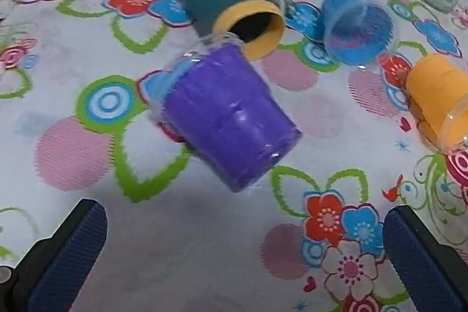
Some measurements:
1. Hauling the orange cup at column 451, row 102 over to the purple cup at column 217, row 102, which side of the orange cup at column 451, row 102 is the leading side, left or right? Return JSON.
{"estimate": "left"}
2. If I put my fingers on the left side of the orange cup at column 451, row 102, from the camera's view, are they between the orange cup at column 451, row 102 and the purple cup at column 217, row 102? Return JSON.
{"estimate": "yes"}
